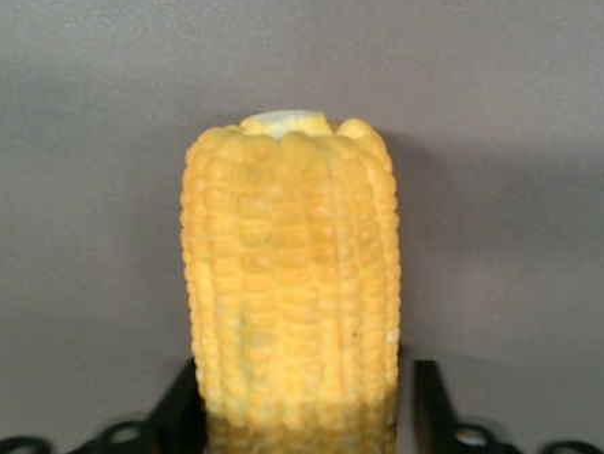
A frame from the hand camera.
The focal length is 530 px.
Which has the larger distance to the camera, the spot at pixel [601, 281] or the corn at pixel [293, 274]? the spot at pixel [601, 281]
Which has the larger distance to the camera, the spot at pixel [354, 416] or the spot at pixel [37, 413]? the spot at pixel [37, 413]
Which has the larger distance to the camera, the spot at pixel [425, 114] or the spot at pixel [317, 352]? the spot at pixel [425, 114]
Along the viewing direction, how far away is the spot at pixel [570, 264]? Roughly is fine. about 14cm
